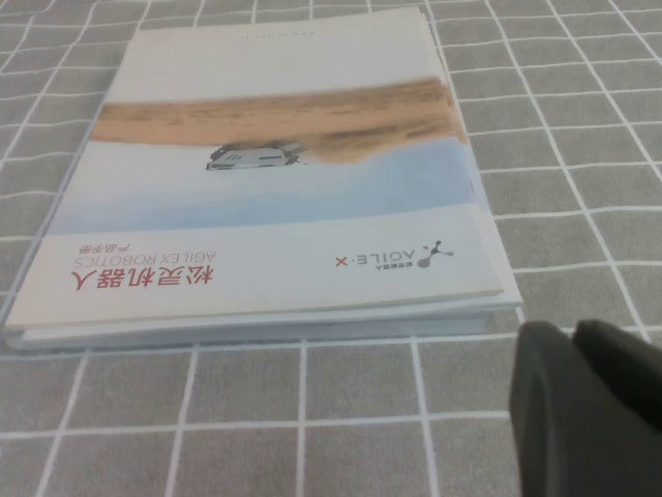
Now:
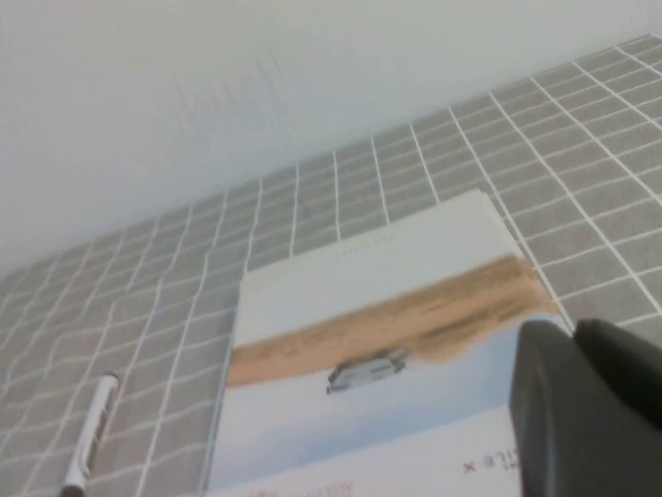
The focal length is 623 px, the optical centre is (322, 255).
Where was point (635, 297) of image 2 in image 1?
[542, 149]
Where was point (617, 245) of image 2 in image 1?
[538, 98]
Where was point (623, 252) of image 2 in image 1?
[542, 105]
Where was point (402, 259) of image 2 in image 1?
[320, 57]
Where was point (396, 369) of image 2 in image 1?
[288, 161]
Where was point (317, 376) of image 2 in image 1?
[198, 150]
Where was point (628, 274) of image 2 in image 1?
[541, 126]
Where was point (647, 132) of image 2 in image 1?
[598, 2]
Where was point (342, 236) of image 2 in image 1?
[257, 20]
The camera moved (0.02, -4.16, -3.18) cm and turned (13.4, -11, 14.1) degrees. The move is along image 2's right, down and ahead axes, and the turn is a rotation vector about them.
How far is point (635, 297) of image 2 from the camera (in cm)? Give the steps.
Match in image 1: (542, 149)
Lens distortion: small
Without the rotation = (542, 149) rotated by (-13.4, 11, -14.1) degrees = (663, 223)
Shift in y = 223 - 297 = -74 px
Pixels from centre = 223 - 255 = -32 px
Depth = (focal length · move down - pixels from centre · move ahead) / shift = (623 · (-4.16) - (-32) · (-3.18)) / (-74) = (-2591.68 - 101.76) / (-74) = -2693.44 / (-74) = 36.4 cm
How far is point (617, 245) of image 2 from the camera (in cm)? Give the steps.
Match in image 1: (538, 98)
Lens distortion: small
Without the rotation = (538, 98) rotated by (-13.4, 11, -14.1) degrees = (639, 175)
Shift in y = 175 - 245 = -70 px
Pixels from centre = 175 - 255 = -80 px
Depth = (focal length · move down - pixels from centre · move ahead) / shift = (623 · (-4.16) - (-80) · (-3.18)) / (-70) = (-2591.68 - 254.4) / (-70) = -2846.08 / (-70) = 40.7 cm
